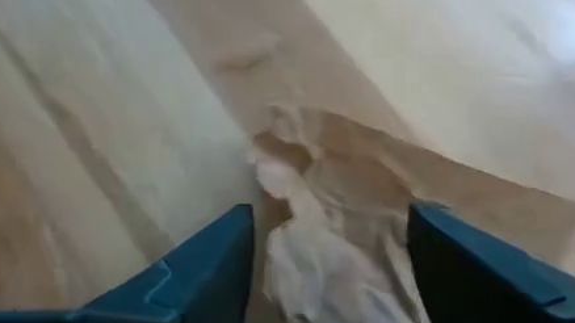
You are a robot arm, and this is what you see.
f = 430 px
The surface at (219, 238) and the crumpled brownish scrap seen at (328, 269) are 0.051 m apart.
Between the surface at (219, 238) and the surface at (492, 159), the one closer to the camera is the surface at (219, 238).
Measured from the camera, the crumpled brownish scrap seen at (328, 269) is 0.124 m away.
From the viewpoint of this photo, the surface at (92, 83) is 0.127 m away.
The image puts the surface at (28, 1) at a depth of 0.130 m.
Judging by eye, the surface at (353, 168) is 0.133 m from the camera.
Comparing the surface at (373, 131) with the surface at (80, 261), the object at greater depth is the surface at (373, 131).
